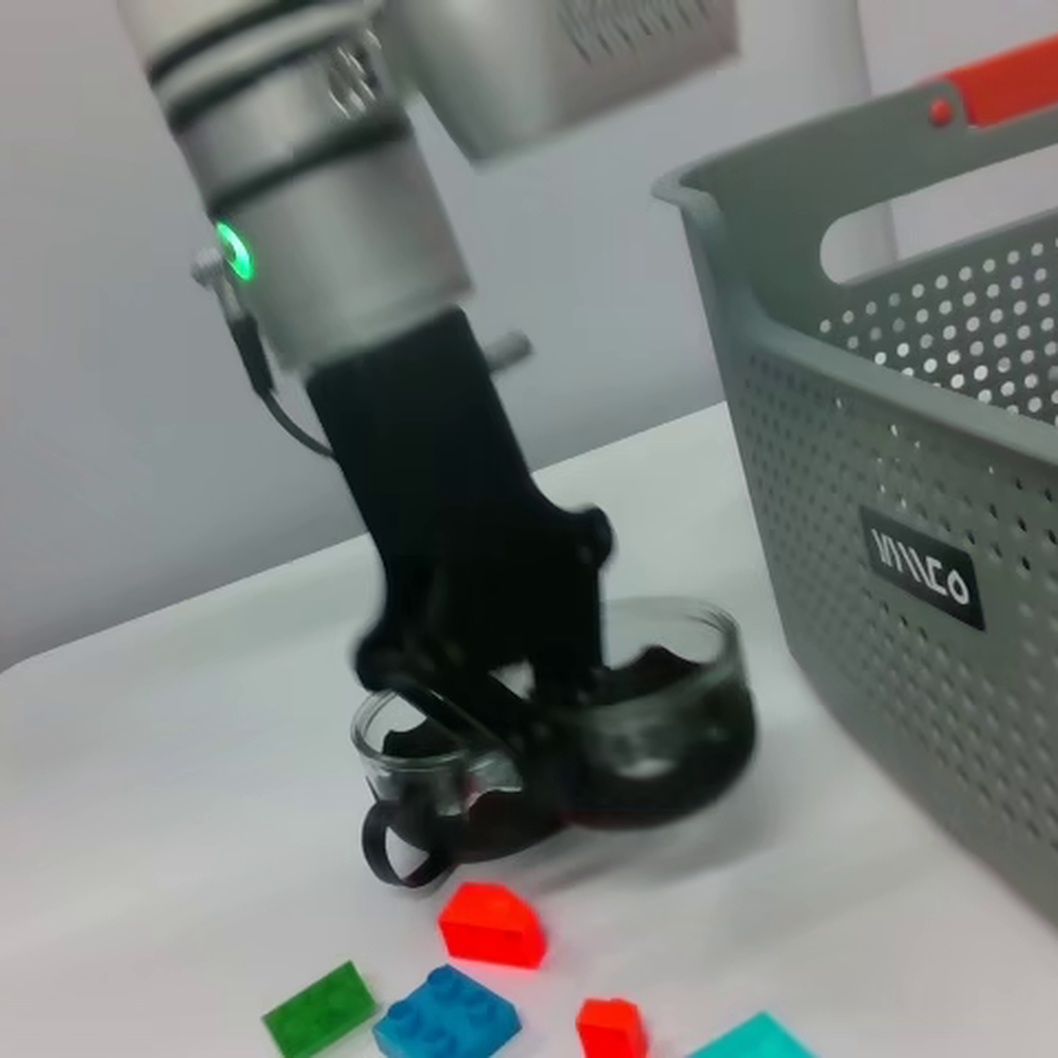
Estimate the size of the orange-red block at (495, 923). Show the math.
Real size: about 3.3 cm
Edges: (442, 916), (540, 930)
Size in pixels = sqrt((540 - 442)^2 + (930 - 916)^2) = 99 px
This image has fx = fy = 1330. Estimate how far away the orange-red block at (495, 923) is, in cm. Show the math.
Depth = focal length * real size / size in pixels = 1330 * 3.3 / 99 = 44.3 cm
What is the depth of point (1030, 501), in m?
0.30
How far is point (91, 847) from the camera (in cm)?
56.8
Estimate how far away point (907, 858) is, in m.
0.42
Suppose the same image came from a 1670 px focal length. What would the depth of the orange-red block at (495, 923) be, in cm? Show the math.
Depth = focal length * real size / size in pixels = 1670 * 3.3 / 99 = 55.7 cm
